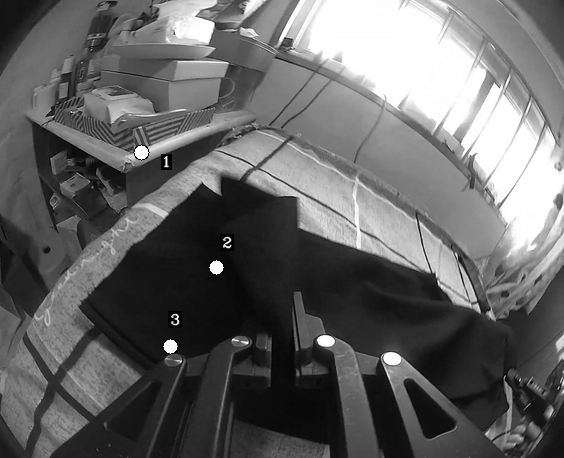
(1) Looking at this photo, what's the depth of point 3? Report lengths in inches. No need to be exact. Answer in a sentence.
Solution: From the look of it, point 3 is 4 inches from the camera.
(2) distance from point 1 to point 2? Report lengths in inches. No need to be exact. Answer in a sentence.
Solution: Measured point to point, point 1 and point 2 are 9 inches apart.
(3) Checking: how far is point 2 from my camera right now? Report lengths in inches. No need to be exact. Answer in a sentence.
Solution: From where the picture was taken, point 2 is about 6 inches away.
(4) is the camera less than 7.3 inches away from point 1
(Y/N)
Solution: N.
